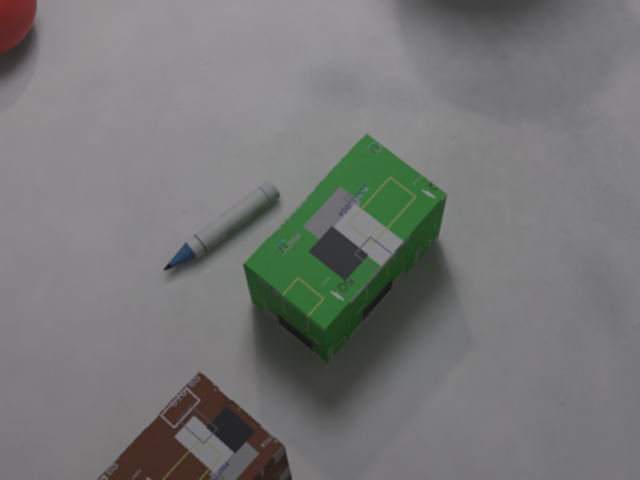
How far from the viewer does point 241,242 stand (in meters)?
0.84

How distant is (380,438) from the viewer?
30.79 inches

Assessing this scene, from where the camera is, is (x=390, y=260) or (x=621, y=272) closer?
(x=390, y=260)

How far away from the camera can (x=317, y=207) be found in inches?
29.94

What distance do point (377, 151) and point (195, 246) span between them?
0.483 feet

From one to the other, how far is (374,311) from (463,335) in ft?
0.21

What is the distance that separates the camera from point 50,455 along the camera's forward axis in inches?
30.78

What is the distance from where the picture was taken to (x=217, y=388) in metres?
0.64

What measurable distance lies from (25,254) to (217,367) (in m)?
0.16

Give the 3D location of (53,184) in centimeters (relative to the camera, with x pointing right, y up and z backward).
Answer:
(-19.5, 4.1, -85.5)

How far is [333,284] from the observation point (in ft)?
2.43

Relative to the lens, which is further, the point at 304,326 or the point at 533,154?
the point at 533,154

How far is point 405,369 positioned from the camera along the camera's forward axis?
2.622 feet

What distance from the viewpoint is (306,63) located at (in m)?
0.89

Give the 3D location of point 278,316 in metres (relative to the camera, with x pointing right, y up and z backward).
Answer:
(-0.028, -0.052, -0.792)

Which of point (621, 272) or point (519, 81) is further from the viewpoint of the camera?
point (519, 81)

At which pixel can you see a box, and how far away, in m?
[345, 247], 0.750 m

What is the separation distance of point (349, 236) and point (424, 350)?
0.352ft
